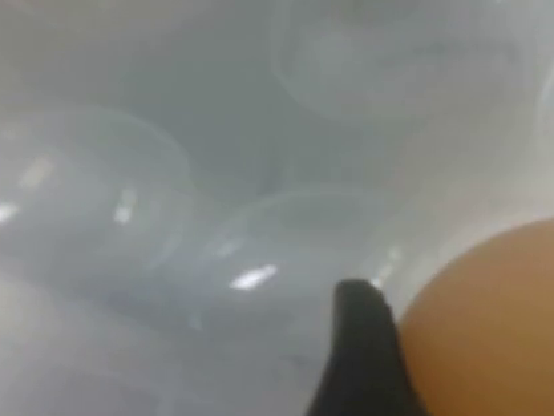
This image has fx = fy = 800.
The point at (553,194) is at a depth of 156 millimetres.
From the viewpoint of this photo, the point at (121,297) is 167 millimetres away.
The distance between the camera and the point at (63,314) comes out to 169 millimetres.
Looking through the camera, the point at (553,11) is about 142 millimetres away.
